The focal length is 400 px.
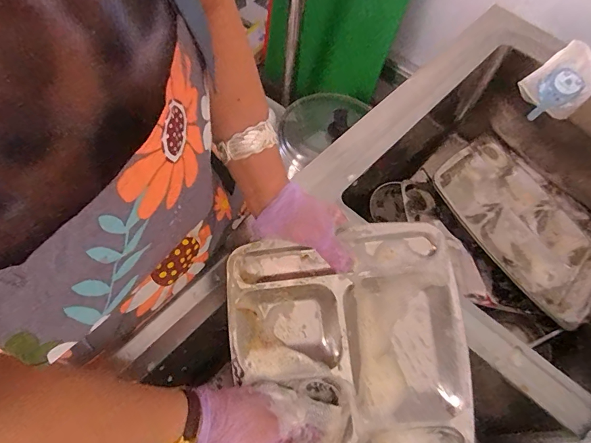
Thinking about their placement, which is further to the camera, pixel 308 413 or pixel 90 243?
pixel 308 413

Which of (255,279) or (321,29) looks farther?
(321,29)

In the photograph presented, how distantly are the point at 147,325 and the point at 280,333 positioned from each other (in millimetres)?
151

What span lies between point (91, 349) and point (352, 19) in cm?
108.0

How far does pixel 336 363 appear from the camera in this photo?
43.3cm

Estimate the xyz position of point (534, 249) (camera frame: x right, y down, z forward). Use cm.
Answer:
(41.5, 5.1, 69.9)

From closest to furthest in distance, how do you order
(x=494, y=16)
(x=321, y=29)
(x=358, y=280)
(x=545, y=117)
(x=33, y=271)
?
1. (x=33, y=271)
2. (x=358, y=280)
3. (x=494, y=16)
4. (x=545, y=117)
5. (x=321, y=29)

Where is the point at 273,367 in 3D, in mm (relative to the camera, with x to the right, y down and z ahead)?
(-25, 164, 435)

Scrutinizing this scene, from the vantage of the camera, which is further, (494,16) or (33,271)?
(494,16)

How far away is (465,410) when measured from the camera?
41.2 cm

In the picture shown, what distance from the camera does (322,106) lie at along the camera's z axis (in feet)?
3.595

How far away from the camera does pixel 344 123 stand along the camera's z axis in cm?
109.1

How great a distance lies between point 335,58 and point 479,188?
2.142 ft

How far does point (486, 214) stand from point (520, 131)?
326 millimetres

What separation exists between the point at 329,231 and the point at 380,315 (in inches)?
4.66

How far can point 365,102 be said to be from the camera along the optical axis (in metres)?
1.211

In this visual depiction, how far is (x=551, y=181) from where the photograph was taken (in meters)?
0.879

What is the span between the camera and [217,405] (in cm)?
38.8

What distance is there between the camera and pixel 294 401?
0.440 meters

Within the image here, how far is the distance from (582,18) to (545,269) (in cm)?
63.3

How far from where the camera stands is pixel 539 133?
896 mm

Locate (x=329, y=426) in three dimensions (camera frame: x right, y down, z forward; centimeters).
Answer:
(3.8, 23.2, 43.8)

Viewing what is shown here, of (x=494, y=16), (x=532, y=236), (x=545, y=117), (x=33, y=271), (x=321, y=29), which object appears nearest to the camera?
(x=33, y=271)
